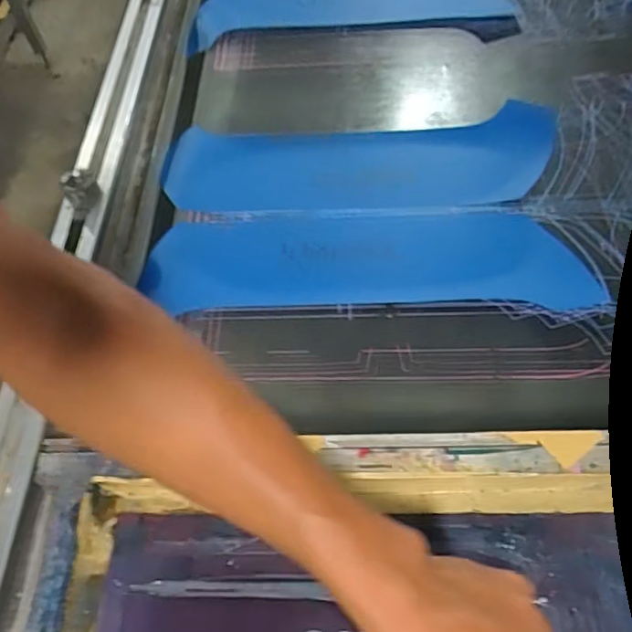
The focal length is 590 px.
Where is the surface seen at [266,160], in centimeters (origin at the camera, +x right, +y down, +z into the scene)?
(-6.0, -18.9, 71.5)

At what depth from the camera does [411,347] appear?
1.916 ft

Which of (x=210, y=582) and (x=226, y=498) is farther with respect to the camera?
(x=210, y=582)

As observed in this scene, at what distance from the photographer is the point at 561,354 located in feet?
1.89

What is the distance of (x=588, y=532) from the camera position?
0.48m

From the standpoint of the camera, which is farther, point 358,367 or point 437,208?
point 437,208

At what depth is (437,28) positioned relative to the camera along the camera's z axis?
847 millimetres

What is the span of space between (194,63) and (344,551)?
2.506 feet

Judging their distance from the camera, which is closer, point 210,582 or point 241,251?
point 210,582

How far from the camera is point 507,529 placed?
0.49 meters

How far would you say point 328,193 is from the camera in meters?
0.70

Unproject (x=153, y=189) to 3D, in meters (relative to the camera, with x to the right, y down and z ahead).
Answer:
(-0.202, -0.158, 0.735)

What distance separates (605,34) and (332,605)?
847 millimetres

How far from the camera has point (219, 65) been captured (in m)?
0.83

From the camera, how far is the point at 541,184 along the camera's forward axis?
686 mm

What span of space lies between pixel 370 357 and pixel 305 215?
0.651 ft

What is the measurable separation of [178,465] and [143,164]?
1.773 ft

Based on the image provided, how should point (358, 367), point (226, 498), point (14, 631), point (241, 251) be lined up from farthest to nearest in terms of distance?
point (241, 251) > point (358, 367) > point (14, 631) > point (226, 498)

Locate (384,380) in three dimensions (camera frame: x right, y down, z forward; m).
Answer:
(0.067, 0.063, 0.576)

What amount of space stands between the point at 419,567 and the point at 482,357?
30.1cm

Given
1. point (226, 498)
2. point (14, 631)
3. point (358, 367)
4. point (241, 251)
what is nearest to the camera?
point (226, 498)

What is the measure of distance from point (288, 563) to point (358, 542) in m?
0.20

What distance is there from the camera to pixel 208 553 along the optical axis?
0.49m
